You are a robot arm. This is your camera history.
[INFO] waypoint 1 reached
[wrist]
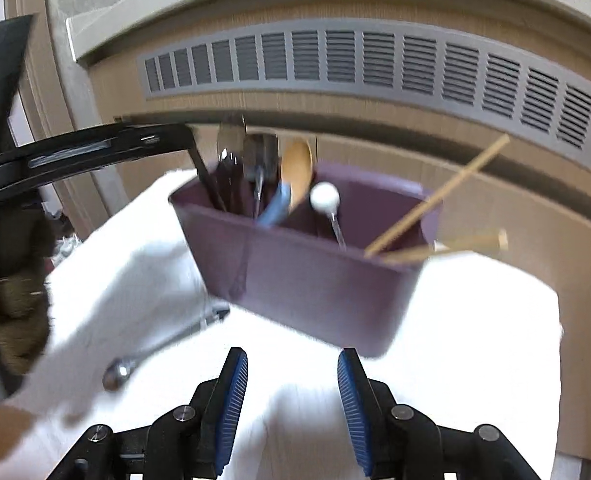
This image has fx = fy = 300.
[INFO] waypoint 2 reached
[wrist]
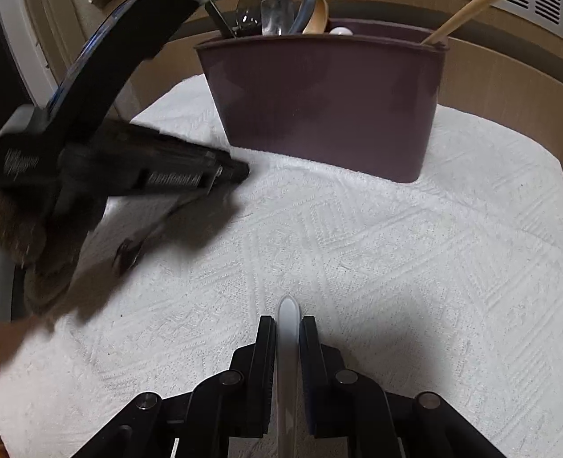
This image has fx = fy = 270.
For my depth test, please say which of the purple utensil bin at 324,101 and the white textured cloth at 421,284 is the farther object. The purple utensil bin is further.
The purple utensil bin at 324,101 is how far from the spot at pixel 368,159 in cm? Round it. Around 5 centimeters.
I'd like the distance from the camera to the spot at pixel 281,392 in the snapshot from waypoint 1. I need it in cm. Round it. The spot at pixel 281,392 in the snapshot from waypoint 1 sits about 19 centimeters away.
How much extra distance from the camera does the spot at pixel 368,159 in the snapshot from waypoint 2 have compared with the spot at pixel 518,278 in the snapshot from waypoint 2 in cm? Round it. Something like 6 centimeters.
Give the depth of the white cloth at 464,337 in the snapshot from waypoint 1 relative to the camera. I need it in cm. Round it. Roughly 21 centimeters from the viewpoint.
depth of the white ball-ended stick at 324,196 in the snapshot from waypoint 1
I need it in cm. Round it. Its depth is about 21 centimeters.
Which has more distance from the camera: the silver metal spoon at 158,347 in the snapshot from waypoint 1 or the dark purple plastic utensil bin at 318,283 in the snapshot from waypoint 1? My answer is the silver metal spoon.
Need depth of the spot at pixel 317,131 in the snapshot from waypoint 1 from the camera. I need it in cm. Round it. Close to 32 centimeters.
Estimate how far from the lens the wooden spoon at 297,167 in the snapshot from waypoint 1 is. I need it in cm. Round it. Maybe 22 centimeters.
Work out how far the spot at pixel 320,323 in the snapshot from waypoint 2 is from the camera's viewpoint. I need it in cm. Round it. Looks like 13 centimeters.
